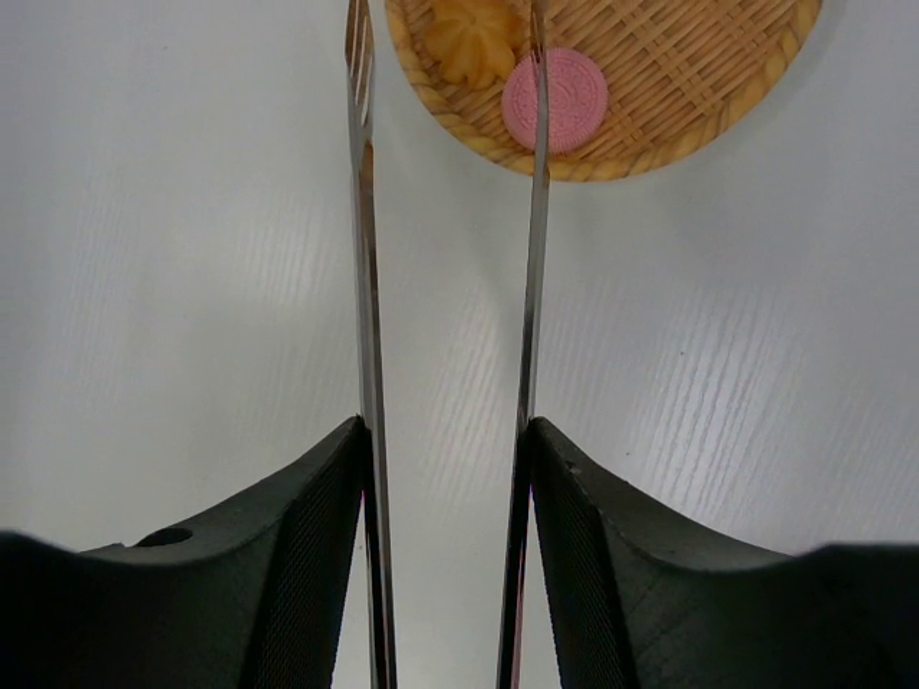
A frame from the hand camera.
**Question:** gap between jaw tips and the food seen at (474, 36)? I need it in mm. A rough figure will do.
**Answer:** Approximately 172 mm

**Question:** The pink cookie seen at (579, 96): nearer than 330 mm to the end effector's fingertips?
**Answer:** Yes

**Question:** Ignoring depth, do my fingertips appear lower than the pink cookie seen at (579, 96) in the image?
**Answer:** Yes

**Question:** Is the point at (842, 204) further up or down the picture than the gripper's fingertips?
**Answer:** Up

